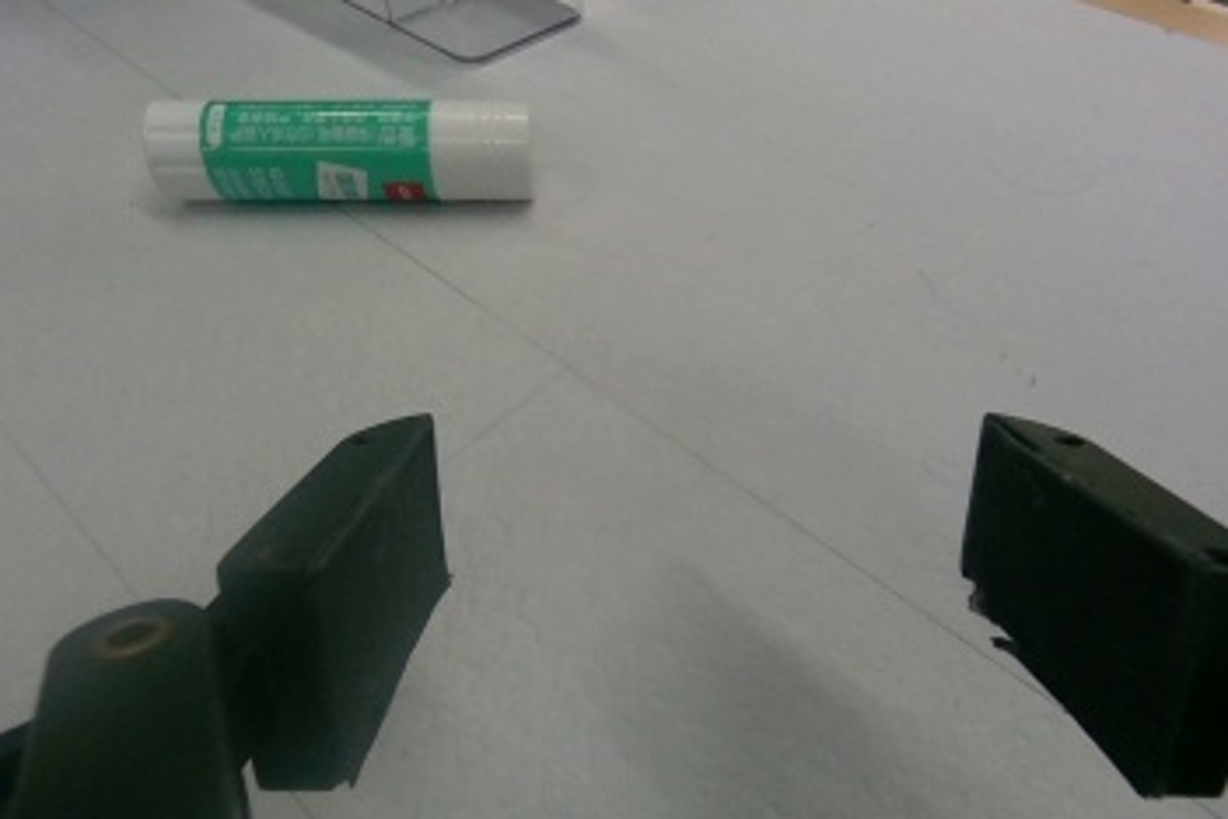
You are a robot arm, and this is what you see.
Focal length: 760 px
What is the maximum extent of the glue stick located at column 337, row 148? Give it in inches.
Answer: 3.8 inches
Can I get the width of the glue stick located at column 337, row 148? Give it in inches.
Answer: 1.0 inches
